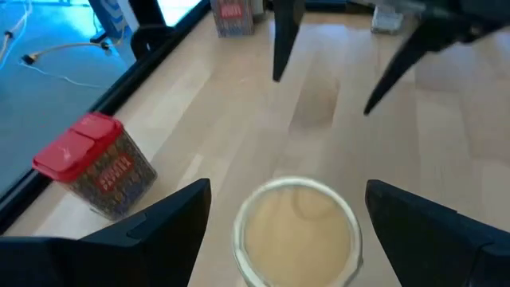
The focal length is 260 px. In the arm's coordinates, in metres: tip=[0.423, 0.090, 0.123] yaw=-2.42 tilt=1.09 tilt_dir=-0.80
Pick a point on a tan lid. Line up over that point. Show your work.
Tan lid: at (296, 231)
Spot straight below the gripper: (282, 211)
Gap right in the image: about 0.006 m
Gap up in the image: about -0.010 m
Image right, in the arm's axes = (cos(yaw), sin(yaw)) = (cos(-2.42), sin(-2.42)) = (-0.751, -0.661)
Image up, in the arm's axes = (-sin(yaw), cos(yaw)) = (0.661, -0.751)
Move = gap right * image right + gap up * image up = 0.006 * (-0.751, -0.661) + (-0.010) * (0.661, -0.751) = (-0.011, 0.004) m
Goal = tip + move = (0.423, 0.090) + (-0.011, 0.004) = (0.412, 0.094) m
Distance to move = sqrt((-0.011)^2 + 0.004^2) = 0.012 m
Lined up to begin with (within 0.02 m)? 0.012 < 0.02, so yes
